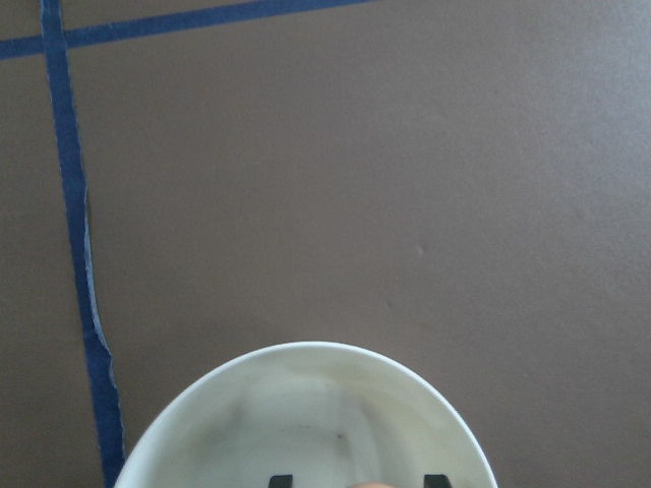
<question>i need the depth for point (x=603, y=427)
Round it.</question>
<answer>21 cm</answer>
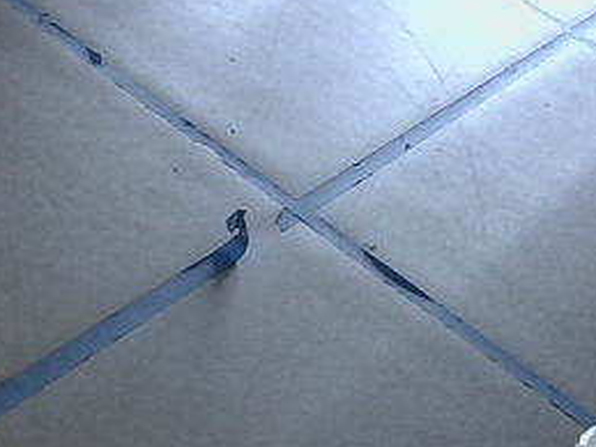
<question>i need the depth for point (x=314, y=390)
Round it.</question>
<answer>42 cm</answer>
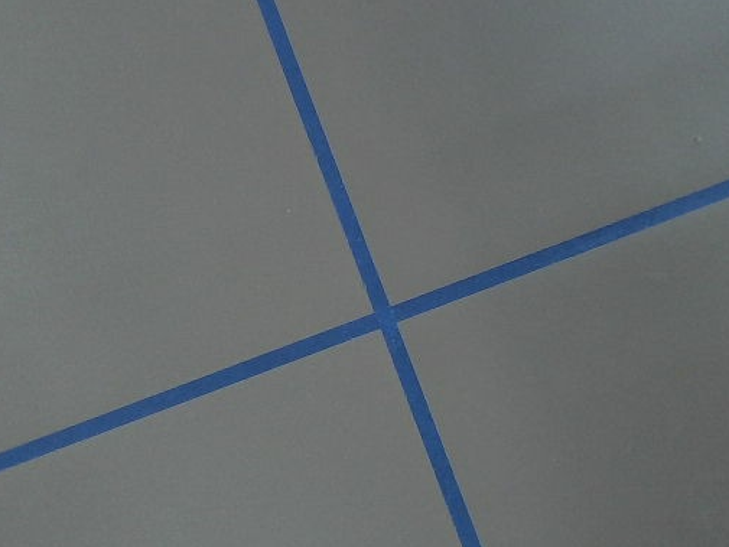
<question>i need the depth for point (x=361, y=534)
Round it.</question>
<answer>38 cm</answer>
